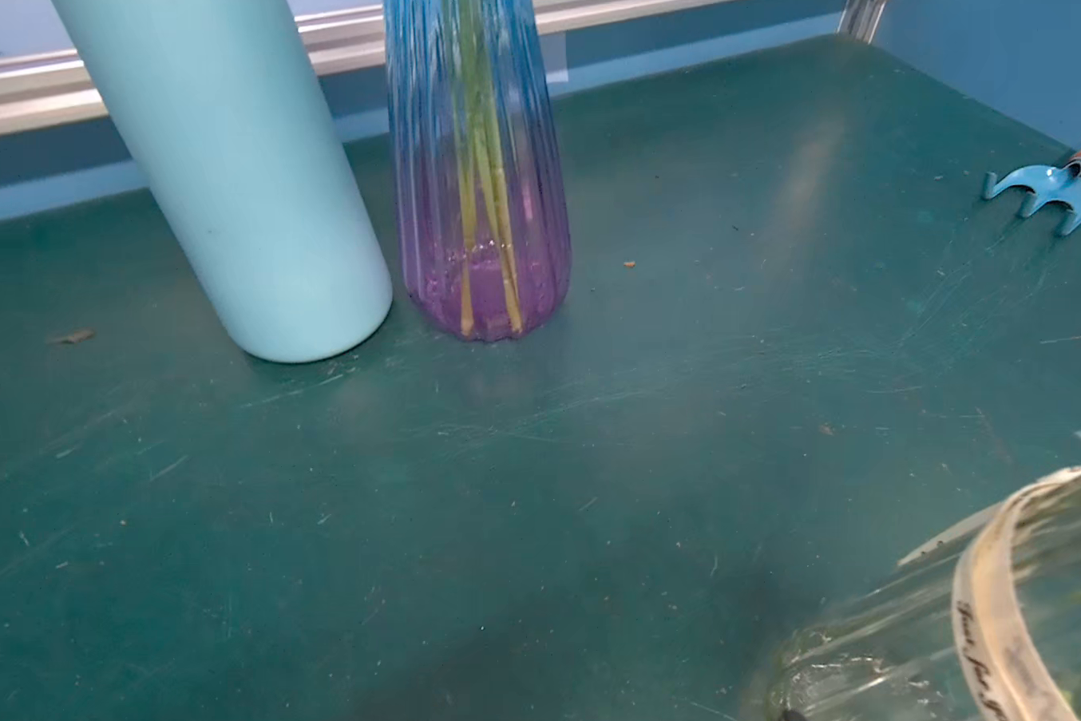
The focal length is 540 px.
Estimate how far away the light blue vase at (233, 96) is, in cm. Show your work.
Real span ≈ 8.1 cm
Edges: (129, 149), (308, 59)
Span in pixels = √((308 - 129)² + (149 - 59)²) = 200 px
Depth = focal length × real span / span in pixels = 540 × 8.1 / 200 = 21.9 cm
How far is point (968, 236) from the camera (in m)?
0.418
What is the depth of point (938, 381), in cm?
32.9
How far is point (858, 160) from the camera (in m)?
0.475
